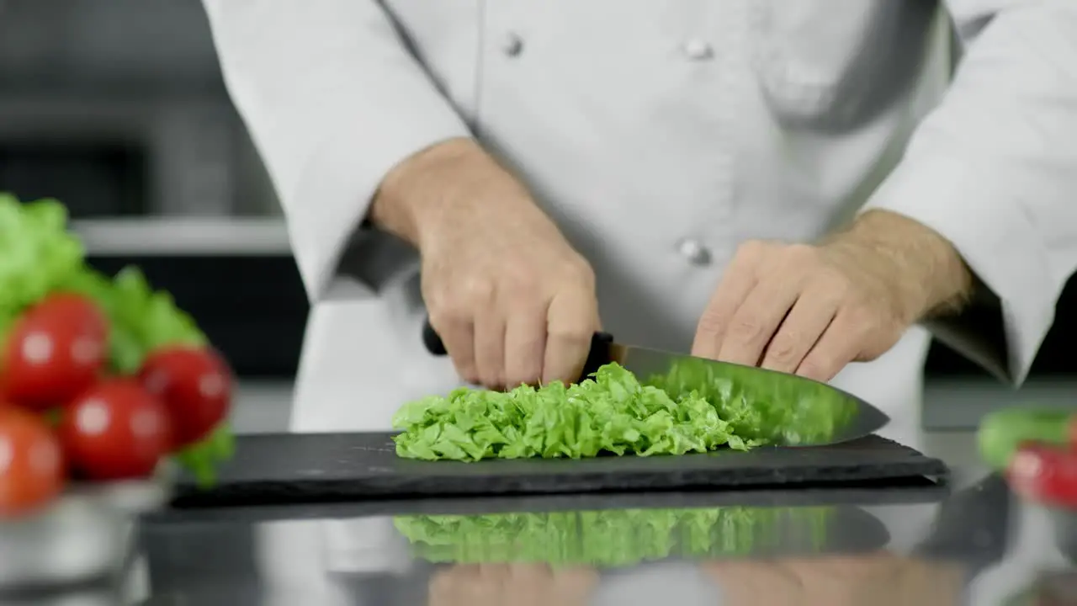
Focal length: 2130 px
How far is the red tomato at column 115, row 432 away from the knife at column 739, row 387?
approx 0.55 m
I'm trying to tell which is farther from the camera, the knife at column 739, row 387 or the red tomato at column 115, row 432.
The knife sits farther back.
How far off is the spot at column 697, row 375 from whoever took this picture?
Roughly 1.52 m from the viewpoint.
